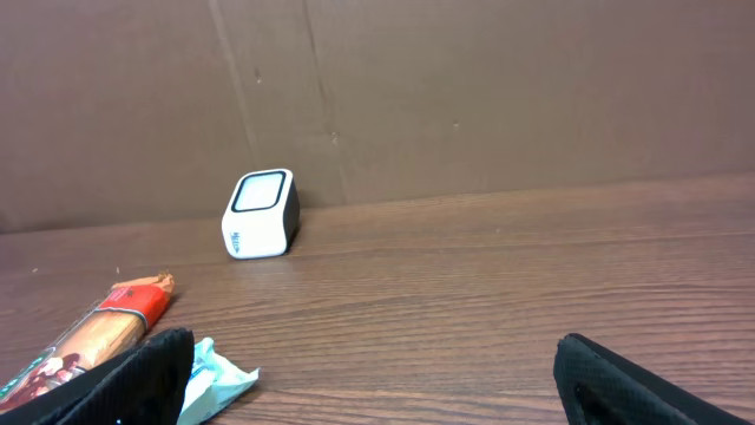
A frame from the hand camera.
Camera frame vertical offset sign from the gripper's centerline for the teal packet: down
